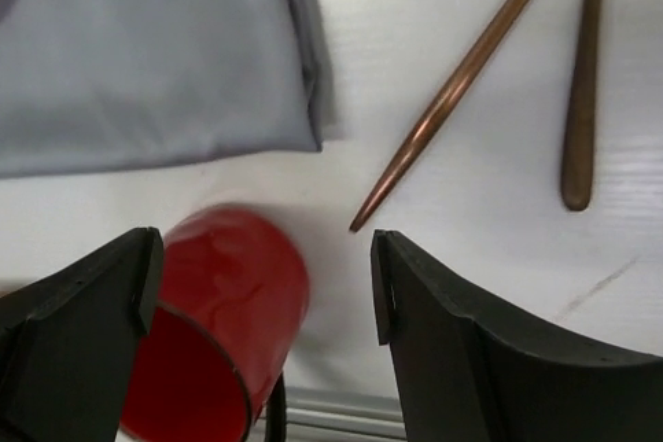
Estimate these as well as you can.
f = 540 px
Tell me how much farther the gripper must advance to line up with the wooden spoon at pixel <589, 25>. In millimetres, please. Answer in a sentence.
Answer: For the fingertips to be even with the wooden spoon at pixel <589, 25>, the arm must advance 76 mm.
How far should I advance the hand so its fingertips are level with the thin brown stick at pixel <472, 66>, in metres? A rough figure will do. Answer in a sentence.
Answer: Counting only the direction the gripper points, the thin brown stick at pixel <472, 66> is ahead of the jaw tips by 0.08 m.
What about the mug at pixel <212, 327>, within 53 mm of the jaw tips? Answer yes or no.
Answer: No
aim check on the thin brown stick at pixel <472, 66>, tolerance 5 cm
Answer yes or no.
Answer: No
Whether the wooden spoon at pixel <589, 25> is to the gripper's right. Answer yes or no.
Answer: Yes
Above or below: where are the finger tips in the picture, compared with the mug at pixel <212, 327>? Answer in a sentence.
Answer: In the picture, the finger tips are above the mug at pixel <212, 327>.
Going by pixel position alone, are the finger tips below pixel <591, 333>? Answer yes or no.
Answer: No.
